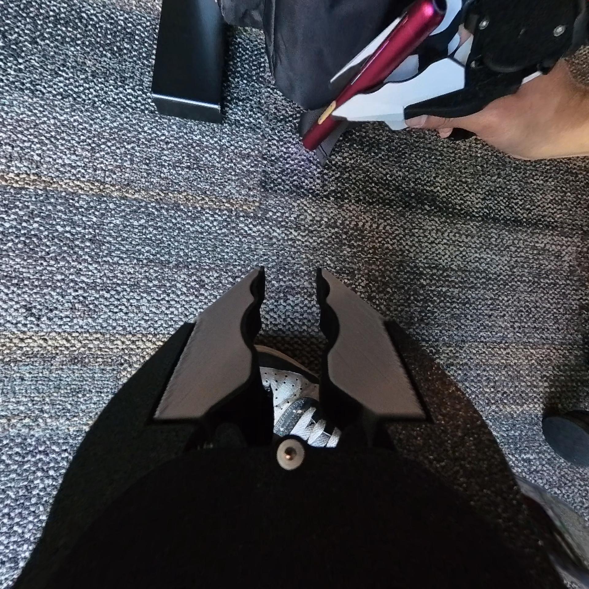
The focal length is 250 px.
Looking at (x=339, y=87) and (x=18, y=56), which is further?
(x=18, y=56)

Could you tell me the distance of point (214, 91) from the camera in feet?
0.953

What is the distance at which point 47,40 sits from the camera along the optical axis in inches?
11.45

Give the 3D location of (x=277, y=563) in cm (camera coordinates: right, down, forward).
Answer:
(-0.3, 4.2, 3.8)

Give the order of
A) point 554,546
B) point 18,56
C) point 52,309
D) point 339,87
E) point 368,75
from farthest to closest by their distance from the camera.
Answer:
point 554,546 > point 18,56 > point 52,309 > point 339,87 > point 368,75

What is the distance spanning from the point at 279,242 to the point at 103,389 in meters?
0.251

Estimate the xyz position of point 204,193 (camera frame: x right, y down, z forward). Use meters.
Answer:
(-0.110, -0.124, 0.303)

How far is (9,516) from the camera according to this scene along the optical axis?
9.11 inches

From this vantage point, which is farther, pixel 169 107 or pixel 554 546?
pixel 554 546

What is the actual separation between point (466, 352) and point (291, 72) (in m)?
0.413

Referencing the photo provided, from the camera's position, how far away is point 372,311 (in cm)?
9.9

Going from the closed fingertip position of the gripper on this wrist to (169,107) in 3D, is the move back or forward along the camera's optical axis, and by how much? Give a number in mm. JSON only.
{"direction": "forward", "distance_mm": 138}

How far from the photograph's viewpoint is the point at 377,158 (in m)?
0.355

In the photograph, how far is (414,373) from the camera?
0.074 meters

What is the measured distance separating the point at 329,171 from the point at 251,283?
11.18 inches

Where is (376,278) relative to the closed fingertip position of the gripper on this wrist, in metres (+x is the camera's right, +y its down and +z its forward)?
(0.110, -0.007, 0.179)

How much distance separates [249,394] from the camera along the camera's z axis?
0.227 feet

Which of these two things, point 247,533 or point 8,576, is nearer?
point 247,533

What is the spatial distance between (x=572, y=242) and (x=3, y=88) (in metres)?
0.801

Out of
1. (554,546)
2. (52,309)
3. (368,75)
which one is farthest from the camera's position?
(554,546)

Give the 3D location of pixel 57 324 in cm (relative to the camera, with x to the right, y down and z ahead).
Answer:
(-24.7, 3.2, 25.8)

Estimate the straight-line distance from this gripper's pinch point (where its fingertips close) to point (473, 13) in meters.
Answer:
0.224

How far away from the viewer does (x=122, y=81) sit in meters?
0.301

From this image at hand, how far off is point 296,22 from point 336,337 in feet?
1.042

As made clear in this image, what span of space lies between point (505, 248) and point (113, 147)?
21.64 inches

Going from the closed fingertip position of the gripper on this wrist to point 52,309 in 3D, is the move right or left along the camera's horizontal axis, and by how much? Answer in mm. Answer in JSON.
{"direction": "left", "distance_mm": 253}

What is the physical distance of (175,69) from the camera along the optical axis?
0.937 ft
